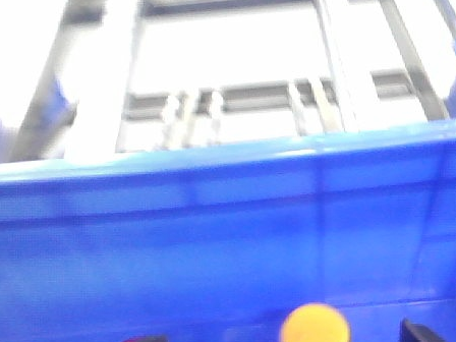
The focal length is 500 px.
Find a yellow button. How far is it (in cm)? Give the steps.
Location: (315, 333)
Edge pixels: (280, 337), (349, 337)
Apparent size = 349 - 280 = 69 px
True size ≈ 3.9 cm
Depth = focal length × true size / apparent size = 500 × 3.9 / 69 = 28.3 cm
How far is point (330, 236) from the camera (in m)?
0.304
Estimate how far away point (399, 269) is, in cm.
33.4
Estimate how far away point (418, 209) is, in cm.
28.9
